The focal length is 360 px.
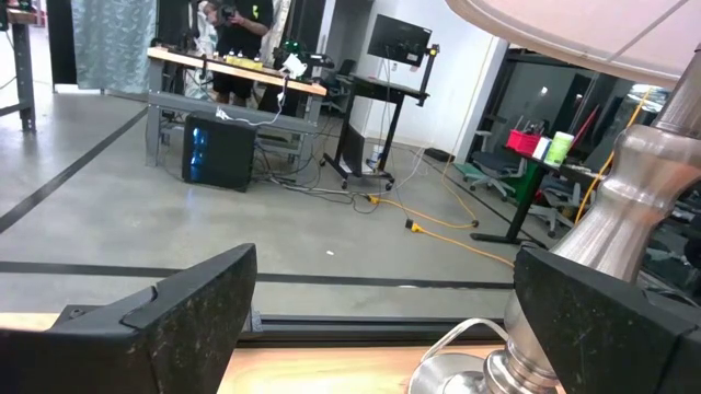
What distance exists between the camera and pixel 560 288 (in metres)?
0.084

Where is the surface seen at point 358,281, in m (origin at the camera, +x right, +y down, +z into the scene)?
(0.027, 0.425, 1.859)

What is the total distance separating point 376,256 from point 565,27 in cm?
198.8

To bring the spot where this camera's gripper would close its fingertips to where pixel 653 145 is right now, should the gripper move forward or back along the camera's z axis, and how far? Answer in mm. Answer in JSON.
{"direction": "forward", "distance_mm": 84}

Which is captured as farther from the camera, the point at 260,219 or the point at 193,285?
the point at 260,219

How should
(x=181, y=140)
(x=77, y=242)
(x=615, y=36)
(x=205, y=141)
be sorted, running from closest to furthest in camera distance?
(x=615, y=36)
(x=77, y=242)
(x=205, y=141)
(x=181, y=140)

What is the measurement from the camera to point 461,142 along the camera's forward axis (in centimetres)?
451.8

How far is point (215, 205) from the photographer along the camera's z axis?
2.263 meters

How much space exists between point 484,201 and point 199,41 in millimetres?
3006

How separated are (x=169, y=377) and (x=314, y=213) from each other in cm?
243.4

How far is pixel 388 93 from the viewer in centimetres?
295.6

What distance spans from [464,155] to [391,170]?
4.049ft

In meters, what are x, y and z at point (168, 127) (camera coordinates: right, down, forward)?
(-1.588, -0.627, 3.018)

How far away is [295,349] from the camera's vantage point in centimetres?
29.9

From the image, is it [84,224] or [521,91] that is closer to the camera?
[84,224]

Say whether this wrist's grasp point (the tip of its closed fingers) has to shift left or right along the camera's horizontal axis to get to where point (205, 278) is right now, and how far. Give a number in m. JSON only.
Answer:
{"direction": "left", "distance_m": 0.043}

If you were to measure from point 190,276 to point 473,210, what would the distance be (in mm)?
3534

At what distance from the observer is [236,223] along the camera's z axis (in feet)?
6.904

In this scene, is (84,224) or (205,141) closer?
(84,224)

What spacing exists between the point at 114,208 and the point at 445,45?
12.481 ft

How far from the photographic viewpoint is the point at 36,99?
128.35 inches

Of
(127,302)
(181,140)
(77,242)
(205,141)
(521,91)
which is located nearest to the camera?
(127,302)

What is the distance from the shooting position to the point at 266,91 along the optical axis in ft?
9.127

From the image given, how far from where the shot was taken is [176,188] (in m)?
2.344

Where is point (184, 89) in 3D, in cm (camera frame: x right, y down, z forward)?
(-127.0, -83.8, 264.7)

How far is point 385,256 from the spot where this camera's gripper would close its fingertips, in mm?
2100

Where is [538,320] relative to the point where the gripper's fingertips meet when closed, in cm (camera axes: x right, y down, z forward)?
(3.8, 1.2, -1.7)
